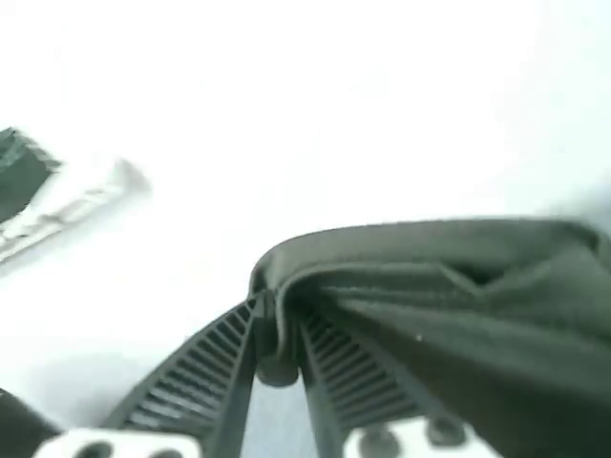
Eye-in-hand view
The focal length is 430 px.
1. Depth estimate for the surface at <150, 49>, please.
467 millimeters
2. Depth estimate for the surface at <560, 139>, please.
443 millimeters
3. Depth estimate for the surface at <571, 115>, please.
428 millimeters
